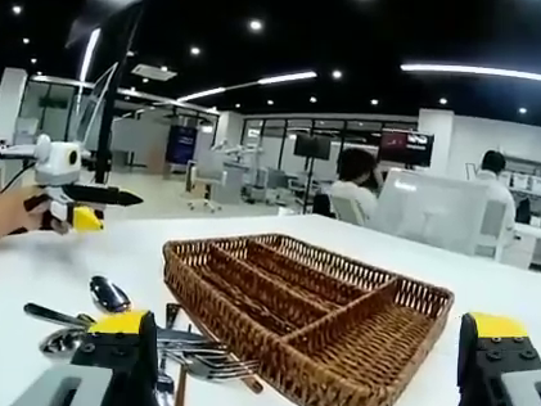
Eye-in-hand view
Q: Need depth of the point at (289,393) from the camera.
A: ~7.3 inches
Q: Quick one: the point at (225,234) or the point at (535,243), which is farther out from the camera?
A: the point at (535,243)
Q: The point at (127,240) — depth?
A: ~19.5 inches
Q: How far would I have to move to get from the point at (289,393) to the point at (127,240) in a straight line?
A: ~17.4 inches
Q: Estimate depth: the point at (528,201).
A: ~126.9 inches
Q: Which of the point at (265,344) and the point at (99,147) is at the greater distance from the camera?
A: the point at (99,147)
